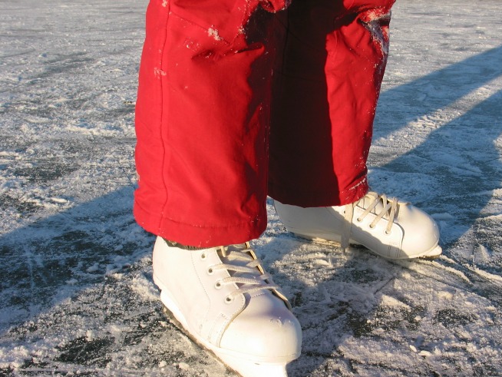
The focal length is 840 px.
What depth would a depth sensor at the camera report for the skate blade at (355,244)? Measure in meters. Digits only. 1.271
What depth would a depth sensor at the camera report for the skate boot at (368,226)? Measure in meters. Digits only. 1.221
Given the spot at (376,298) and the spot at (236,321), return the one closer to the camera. spot at (236,321)
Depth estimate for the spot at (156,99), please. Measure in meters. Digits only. 0.972
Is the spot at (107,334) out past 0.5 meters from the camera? Yes.
